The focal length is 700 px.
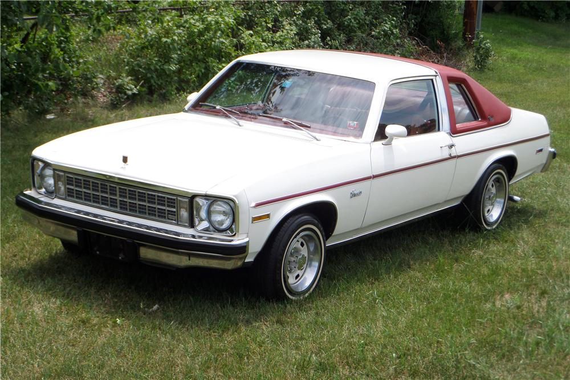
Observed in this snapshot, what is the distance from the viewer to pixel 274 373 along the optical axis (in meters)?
3.95

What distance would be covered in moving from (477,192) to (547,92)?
9466 mm

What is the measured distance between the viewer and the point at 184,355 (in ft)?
13.4

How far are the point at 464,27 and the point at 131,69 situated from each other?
1004 centimetres

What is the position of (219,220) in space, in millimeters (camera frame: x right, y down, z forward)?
(-408, 187, 4344)

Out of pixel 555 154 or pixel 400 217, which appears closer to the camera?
pixel 400 217

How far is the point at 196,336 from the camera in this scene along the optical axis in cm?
433

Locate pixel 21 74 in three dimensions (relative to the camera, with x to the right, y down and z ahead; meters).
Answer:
(-3.55, -1.55, 9.44)

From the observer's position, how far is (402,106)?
5.69m

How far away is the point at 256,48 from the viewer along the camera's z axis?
12539mm

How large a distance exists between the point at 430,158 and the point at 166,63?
6686 mm

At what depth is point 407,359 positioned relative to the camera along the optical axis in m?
4.13

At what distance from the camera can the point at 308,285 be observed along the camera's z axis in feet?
16.4

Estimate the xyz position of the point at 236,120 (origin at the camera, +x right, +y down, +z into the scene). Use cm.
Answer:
(-39, -56, 561)

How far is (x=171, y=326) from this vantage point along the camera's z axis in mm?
4414

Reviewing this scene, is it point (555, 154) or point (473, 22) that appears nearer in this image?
point (555, 154)

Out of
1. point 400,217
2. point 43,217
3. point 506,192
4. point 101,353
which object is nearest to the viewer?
point 101,353

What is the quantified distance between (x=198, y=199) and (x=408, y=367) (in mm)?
1601

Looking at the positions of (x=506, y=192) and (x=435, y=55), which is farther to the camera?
(x=435, y=55)

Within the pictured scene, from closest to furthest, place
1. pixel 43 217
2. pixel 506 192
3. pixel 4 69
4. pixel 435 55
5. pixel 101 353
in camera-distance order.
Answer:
pixel 101 353, pixel 43 217, pixel 506 192, pixel 4 69, pixel 435 55

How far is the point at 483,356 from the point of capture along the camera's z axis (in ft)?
13.8

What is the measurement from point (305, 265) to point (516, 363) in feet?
5.13

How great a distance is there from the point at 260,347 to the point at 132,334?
31.1 inches
